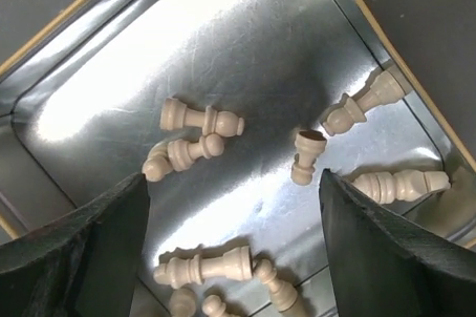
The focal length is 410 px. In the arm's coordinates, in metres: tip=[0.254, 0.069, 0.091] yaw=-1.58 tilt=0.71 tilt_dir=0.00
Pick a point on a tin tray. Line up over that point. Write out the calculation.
Tin tray: at (267, 47)
Spot straight below the gripper: (237, 141)
Offset right in the picture ≈ 0.016 m
Offset up in the picture ≈ 0.050 m
Picture right, in the arm's axes = (cos(yaw), sin(yaw)) = (cos(-1.58), sin(-1.58)) = (-0.009, -1.000)
Picture up, in the arm's axes = (-sin(yaw), cos(yaw)) = (1.000, -0.009)
Move = offset right * picture right + offset up * picture up = 0.016 * (-0.009, -1.000) + 0.050 * (1.000, -0.009) = (0.050, -0.016) m
New position = tip + move = (0.254, 0.069) + (0.050, -0.016) = (0.304, 0.053) m
Distance to move = sqrt(0.050^2 + (-0.016)^2) = 0.052 m
Lined up before the move (within 0.02 m)? 0.052 >= 0.02, so no
